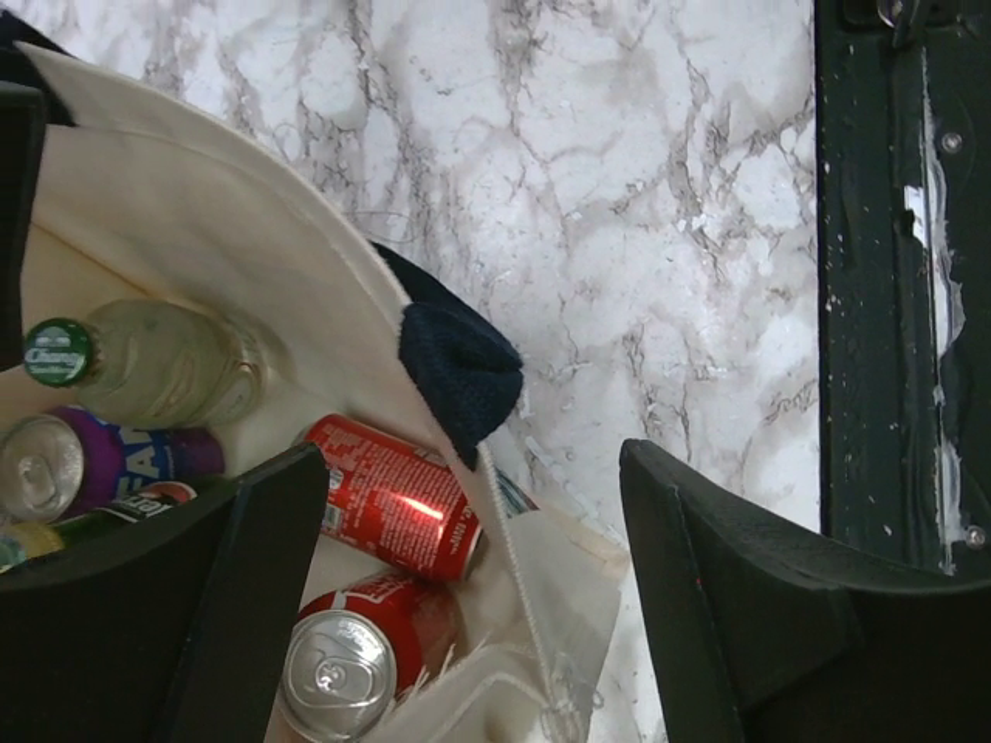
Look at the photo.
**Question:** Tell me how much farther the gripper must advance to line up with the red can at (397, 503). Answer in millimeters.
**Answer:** 70 mm.

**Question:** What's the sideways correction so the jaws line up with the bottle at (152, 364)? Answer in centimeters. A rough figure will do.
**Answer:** Left by 16 cm.

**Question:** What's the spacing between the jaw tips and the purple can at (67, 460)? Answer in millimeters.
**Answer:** 239 mm.

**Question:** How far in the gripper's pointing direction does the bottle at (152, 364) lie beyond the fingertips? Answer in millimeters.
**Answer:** 110 mm.

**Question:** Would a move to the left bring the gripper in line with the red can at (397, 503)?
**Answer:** Yes.

